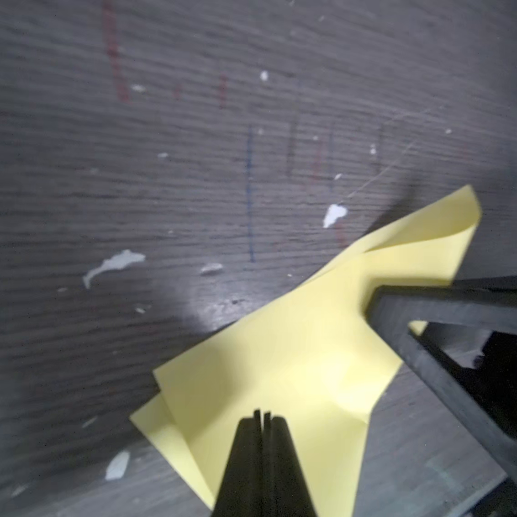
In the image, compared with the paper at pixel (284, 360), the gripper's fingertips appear lower.
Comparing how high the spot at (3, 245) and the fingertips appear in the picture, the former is higher.
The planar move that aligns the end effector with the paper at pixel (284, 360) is 0.01 meters to the right and 0.01 meters up.
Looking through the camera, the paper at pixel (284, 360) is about 0.12 meters away.
